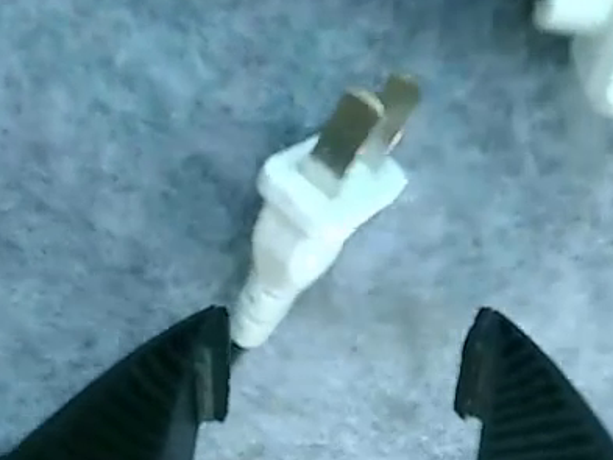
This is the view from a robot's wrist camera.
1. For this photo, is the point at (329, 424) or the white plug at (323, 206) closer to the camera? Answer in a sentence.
Comparing how far the point at (329, 424) and the white plug at (323, 206) are from the camera, the nearer is the white plug at (323, 206).
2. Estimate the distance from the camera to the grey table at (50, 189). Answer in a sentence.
The grey table at (50, 189) is at a depth of 118 millimeters.
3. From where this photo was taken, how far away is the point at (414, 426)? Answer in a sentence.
The distance from the camera to the point at (414, 426) is 144 millimeters.
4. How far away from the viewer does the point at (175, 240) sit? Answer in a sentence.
The distance between the lens and the point at (175, 240) is 122 millimeters.
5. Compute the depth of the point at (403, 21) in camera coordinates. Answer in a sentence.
The point at (403, 21) appears at a camera distance of 98 millimeters.
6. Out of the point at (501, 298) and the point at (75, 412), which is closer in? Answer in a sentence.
Comparing the point at (501, 298) and the point at (75, 412), the smaller distance from the camera belongs to the point at (75, 412).
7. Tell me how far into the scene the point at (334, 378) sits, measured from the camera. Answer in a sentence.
The depth of the point at (334, 378) is 138 millimeters.
